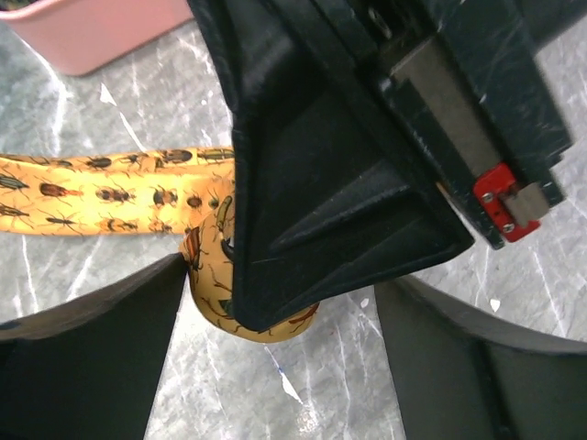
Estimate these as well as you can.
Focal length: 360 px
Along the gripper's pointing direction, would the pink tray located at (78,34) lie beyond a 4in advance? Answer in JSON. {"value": true}
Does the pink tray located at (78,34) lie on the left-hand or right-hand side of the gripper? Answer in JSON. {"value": "left"}
